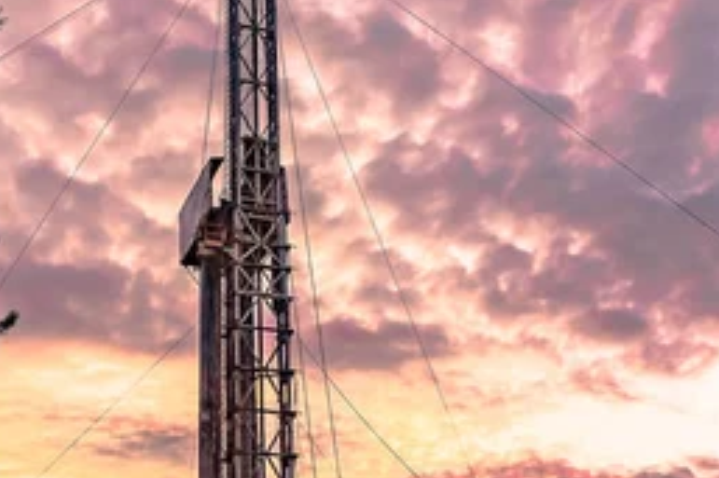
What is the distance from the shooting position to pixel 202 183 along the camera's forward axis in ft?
163

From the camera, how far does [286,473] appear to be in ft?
144

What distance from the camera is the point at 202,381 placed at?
47.2 m

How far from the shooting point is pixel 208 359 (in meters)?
47.4

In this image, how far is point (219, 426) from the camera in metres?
45.5

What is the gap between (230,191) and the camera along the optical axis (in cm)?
4781
